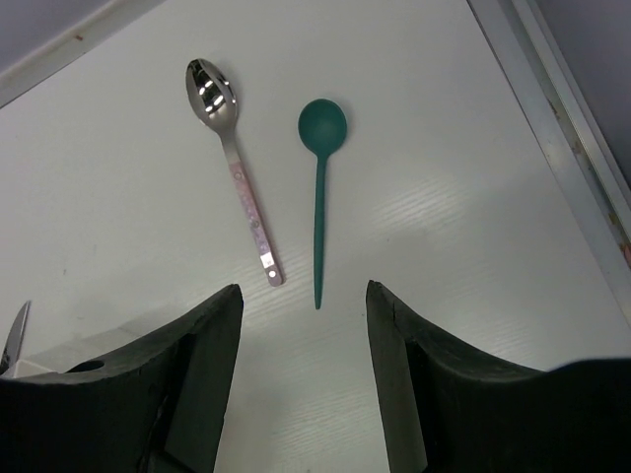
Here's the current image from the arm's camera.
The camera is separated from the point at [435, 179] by 31.7cm.
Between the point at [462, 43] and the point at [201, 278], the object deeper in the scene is the point at [201, 278].
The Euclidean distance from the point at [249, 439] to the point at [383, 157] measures 28.0cm.
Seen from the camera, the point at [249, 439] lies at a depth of 35.5cm.
